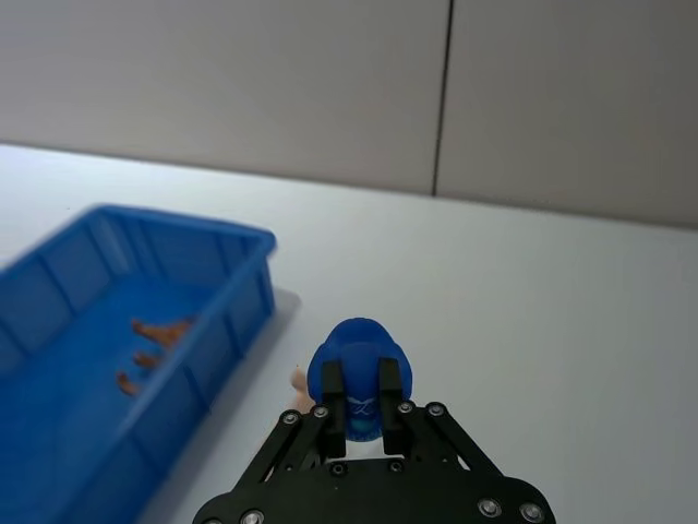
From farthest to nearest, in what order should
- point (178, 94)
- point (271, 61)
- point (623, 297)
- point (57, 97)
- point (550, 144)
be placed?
point (57, 97) > point (178, 94) > point (271, 61) > point (550, 144) > point (623, 297)

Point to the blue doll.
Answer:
[360, 346]

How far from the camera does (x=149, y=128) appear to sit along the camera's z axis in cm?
55.9

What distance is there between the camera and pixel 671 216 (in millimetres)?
442

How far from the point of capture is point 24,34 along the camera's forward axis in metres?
0.522

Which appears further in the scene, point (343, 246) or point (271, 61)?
point (271, 61)

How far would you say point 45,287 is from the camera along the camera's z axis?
32.8 cm

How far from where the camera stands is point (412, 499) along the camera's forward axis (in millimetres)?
102

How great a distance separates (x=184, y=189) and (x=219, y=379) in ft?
1.012

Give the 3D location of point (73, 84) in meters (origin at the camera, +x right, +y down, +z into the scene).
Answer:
(-0.353, -0.229, 0.548)

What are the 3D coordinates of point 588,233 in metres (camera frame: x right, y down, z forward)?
(0.247, -0.030, 0.438)

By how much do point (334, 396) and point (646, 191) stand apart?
43.5 centimetres

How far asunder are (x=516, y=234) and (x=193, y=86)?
403 millimetres

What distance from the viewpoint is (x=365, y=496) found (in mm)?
104

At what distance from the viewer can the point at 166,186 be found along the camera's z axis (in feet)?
1.754

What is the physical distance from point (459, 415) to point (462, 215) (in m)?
0.245

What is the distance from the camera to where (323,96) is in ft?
1.537

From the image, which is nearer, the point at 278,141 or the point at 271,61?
the point at 271,61
